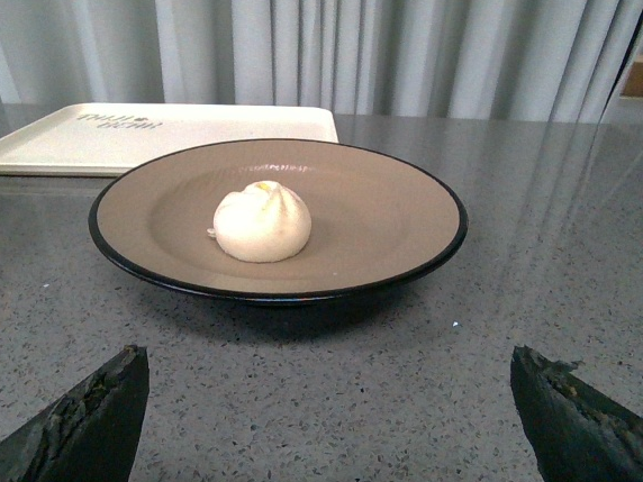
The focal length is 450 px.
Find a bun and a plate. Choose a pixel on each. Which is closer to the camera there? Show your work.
Bun: at (260, 223), depth: about 24.7 cm
Plate: at (397, 227), depth: about 28.3 cm
Compare the depths: 24.7 < 28.3
Closer: bun
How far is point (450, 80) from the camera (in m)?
0.679
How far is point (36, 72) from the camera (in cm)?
71.7
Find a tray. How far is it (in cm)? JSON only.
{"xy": [147, 136], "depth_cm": 56.7}
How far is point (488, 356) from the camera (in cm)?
23.1
